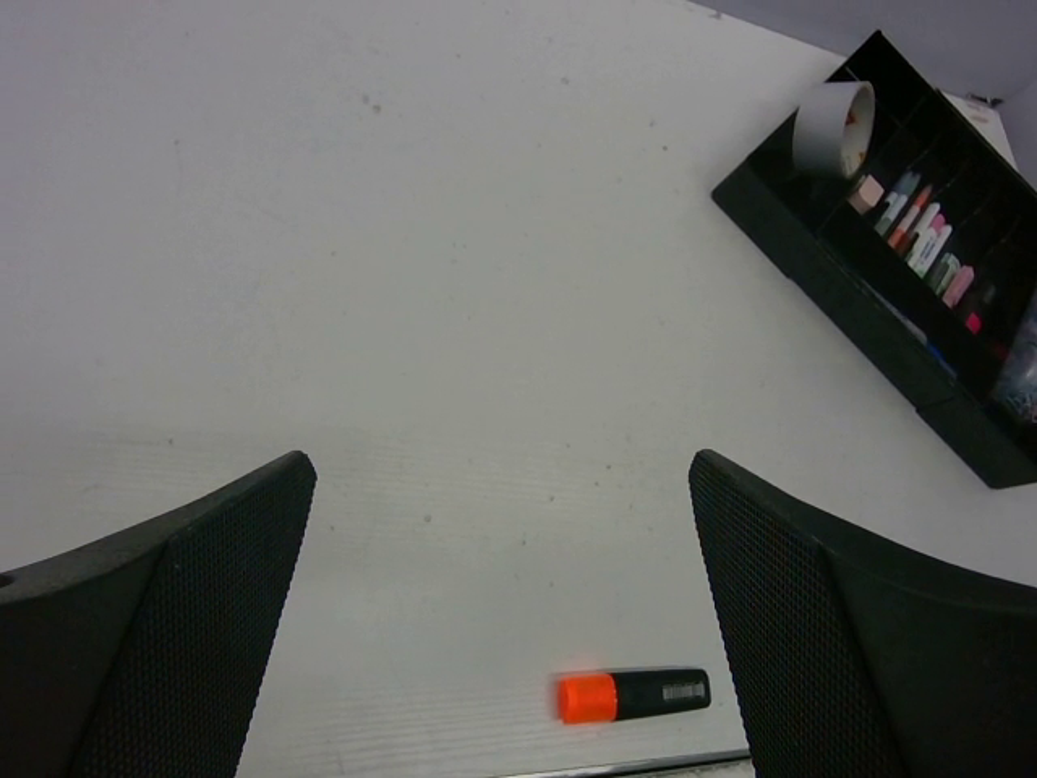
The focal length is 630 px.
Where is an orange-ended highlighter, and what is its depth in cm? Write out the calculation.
Position in the image: (600, 697)
Edges: (632, 672), (635, 717)
Apparent span = √((635 - 632)² + (717 - 672)²) = 45 px
True span ≈ 2.6 cm
Depth = focal length · true span / apparent span = 630 · 2.6 / 45 = 36.4 cm
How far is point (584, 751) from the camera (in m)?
0.379
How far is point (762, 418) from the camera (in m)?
0.511
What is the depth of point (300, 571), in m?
0.356
